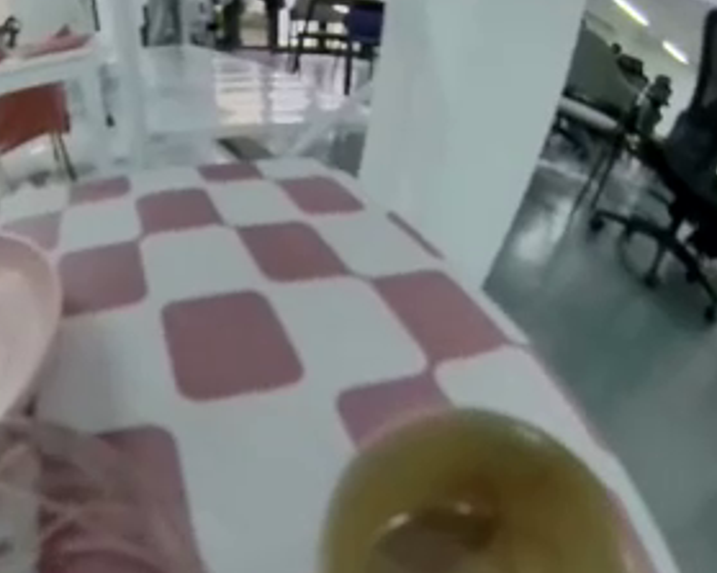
camera range to the spot at pixel (206, 348) (millimetres):
197
nearest pick (the spot at pixel (312, 528), the spot at pixel (371, 363)):
spot at pixel (312, 528)
the spot at pixel (435, 178) or the spot at pixel (361, 430) farther away:
spot at pixel (435, 178)
